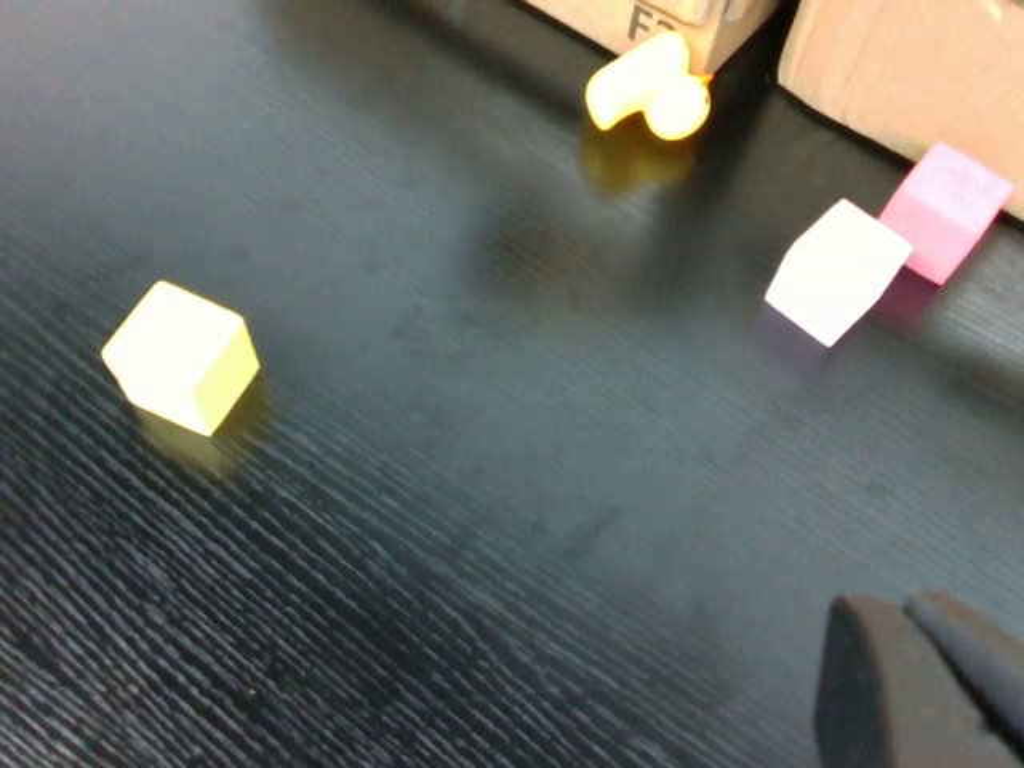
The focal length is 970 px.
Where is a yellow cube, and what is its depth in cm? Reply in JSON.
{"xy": [180, 356], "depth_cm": 33.8}
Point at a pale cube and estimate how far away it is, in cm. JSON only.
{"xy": [836, 272], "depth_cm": 37.6}
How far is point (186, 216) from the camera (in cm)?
40.8
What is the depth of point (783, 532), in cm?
36.0
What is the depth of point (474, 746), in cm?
31.6
